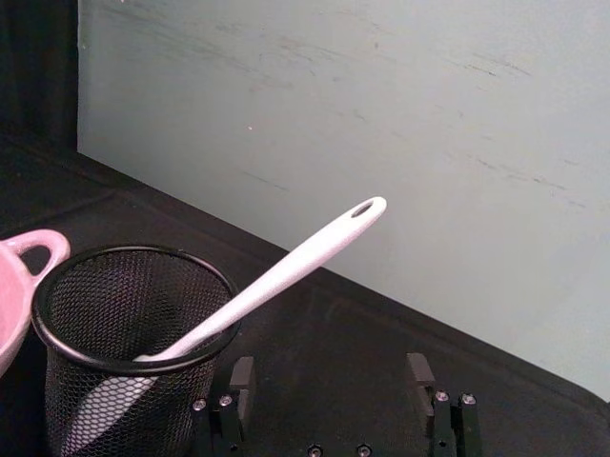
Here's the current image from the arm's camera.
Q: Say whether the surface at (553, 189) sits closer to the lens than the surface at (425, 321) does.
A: no
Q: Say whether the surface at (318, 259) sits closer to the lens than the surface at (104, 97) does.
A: yes
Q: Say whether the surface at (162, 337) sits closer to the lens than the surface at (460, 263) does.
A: yes
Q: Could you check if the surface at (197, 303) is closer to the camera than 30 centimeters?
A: yes
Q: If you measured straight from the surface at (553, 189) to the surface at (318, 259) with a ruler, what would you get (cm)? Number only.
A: 61.4
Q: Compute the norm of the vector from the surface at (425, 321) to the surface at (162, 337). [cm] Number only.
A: 28.4
